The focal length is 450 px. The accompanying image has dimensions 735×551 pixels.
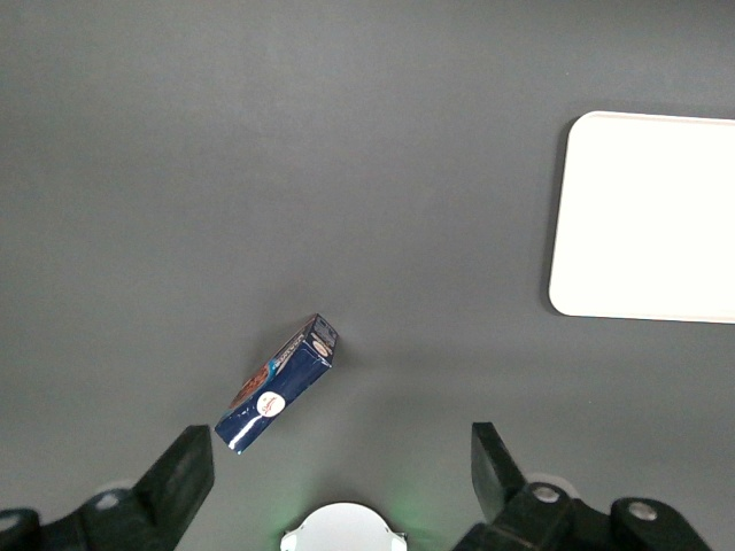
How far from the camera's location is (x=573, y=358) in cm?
56.8

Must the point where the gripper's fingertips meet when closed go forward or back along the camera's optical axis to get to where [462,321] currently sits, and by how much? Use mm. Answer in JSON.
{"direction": "forward", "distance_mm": 391}

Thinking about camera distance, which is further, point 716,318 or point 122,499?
point 716,318

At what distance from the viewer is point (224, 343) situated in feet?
1.860

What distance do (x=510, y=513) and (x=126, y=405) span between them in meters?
0.613

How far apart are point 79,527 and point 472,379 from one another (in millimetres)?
523

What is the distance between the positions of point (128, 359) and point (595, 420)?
2.028ft

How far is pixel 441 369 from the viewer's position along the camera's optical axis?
1.879 ft

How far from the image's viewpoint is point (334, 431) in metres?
0.599

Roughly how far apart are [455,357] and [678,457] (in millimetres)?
353

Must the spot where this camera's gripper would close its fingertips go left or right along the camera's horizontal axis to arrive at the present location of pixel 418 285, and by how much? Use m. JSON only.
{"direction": "right", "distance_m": 0.070}

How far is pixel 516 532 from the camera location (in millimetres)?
86

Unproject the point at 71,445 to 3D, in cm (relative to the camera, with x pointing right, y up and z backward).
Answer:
(-40.2, -22.1, -59.5)

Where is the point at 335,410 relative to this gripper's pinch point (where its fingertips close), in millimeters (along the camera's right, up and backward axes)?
(-34, -119, -427)

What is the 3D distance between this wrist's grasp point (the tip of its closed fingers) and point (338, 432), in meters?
0.463

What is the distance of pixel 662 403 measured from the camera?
0.588 metres

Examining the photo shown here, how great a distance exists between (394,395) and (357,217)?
0.780 feet

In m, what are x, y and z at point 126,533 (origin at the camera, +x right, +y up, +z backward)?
(-0.048, -0.050, -0.088)

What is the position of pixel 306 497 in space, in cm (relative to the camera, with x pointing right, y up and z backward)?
(-9.2, -30.7, -63.0)

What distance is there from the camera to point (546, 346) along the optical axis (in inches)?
22.18

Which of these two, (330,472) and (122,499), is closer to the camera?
(122,499)

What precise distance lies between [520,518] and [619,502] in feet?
0.081

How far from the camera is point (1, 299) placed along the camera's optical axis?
53.4cm

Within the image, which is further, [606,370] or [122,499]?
[606,370]

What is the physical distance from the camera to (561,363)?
1.868 ft
